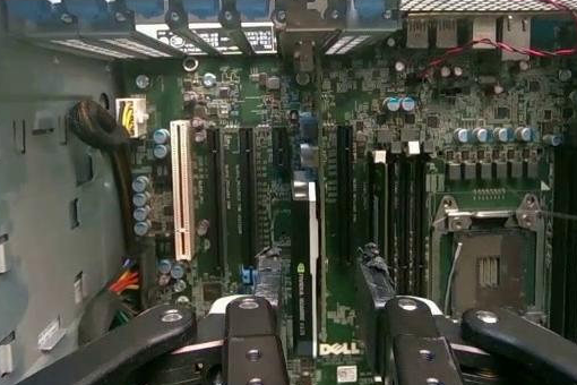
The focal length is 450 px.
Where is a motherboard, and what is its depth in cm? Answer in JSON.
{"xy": [313, 156], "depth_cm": 22.0}
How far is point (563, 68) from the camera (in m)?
0.287
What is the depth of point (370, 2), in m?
0.160
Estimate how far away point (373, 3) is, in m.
0.160
